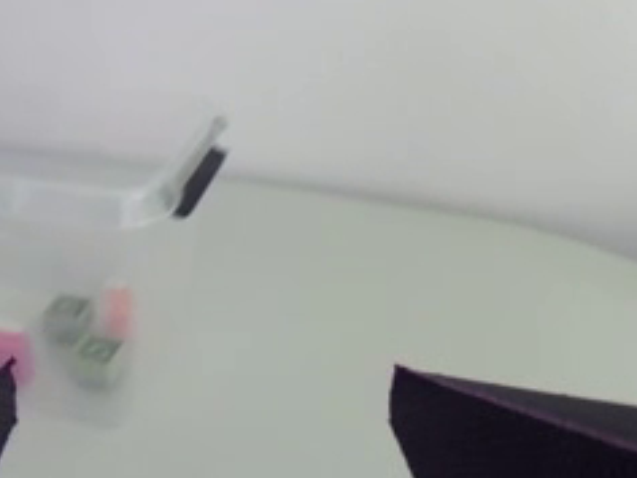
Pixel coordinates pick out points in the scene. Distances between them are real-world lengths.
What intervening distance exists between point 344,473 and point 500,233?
42.0cm

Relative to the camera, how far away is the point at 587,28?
632 millimetres

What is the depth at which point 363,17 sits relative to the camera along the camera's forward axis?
0.66 m

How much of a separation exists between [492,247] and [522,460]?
63.4cm

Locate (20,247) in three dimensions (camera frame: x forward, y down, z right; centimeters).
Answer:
(30.8, 0.5, -16.2)

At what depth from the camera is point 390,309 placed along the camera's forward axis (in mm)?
544

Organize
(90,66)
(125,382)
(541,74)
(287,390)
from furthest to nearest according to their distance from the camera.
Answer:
(90,66) → (541,74) → (287,390) → (125,382)

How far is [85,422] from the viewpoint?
14.78 inches

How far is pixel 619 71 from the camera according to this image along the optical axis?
64.9 centimetres

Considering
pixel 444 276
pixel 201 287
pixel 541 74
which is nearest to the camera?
pixel 201 287

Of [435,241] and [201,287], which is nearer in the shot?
[201,287]

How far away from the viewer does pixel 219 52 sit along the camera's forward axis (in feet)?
2.29

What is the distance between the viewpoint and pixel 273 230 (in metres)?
0.65

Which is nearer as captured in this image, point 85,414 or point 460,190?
point 85,414

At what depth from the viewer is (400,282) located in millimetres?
588

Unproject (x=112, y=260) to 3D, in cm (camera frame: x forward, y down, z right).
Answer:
(31.2, 1.2, -10.9)

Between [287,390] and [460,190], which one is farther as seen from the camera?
[460,190]

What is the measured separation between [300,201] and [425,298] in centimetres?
22.4

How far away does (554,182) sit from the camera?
2.375 ft

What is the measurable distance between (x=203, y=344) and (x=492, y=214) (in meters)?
0.43

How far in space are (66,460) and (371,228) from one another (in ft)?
1.41

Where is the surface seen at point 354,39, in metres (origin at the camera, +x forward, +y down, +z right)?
(0.673, -0.225, 0.046)

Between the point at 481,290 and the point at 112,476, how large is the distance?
39.1cm
